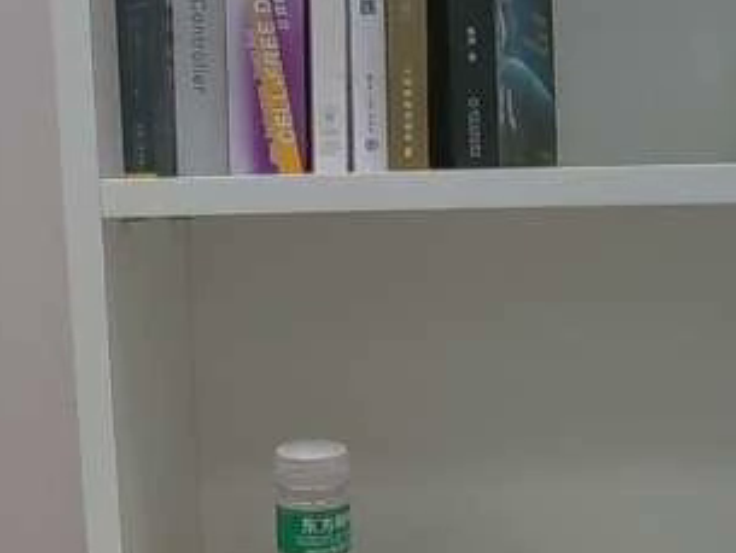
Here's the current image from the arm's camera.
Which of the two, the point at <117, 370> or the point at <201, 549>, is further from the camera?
the point at <201, 549>
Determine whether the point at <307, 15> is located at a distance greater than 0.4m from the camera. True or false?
true
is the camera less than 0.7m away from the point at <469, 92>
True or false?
true
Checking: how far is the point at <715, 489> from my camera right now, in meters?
approximately 0.711m
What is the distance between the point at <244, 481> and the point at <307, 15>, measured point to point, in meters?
approximately 0.352m
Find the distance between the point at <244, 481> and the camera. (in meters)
approximately 0.705m
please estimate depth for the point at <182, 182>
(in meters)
approximately 0.453m
